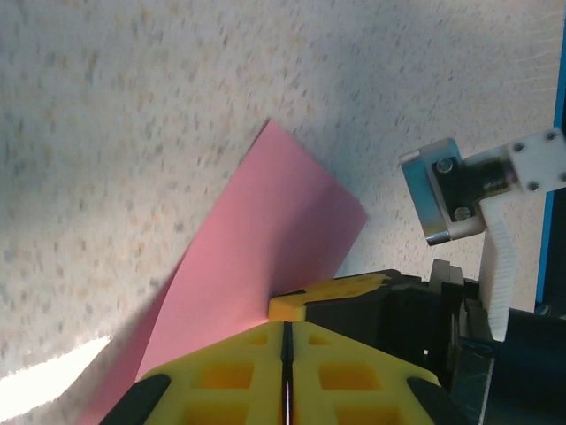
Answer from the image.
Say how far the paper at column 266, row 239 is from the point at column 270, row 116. Looks like 6.5 cm.
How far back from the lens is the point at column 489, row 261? The point at column 489, row 261 sits about 13.6 cm away.
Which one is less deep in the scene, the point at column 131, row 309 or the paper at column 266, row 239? the point at column 131, row 309
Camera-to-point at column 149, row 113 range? Roughly 14.1 cm from the viewpoint.
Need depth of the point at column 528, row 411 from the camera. Depth: 12.1 cm.
